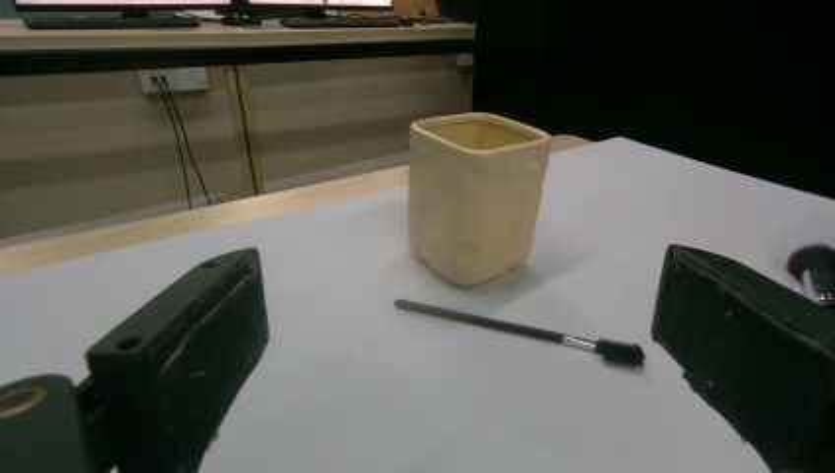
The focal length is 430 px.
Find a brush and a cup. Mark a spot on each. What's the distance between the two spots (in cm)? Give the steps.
Brush: at (621, 353), depth ≈ 26.5 cm
Cup: at (479, 152), depth ≈ 26.4 cm
Offset in the image plane ≈ 15.3 cm
Depth offset = 26.5 − 26.4 = 0.1 cm
Distance = √(offset in the image plane² + depth offset²) = √(15.3² + 0.1²) = 15.3 cm
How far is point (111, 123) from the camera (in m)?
1.16
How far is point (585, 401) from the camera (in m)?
0.24
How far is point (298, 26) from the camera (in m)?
1.42
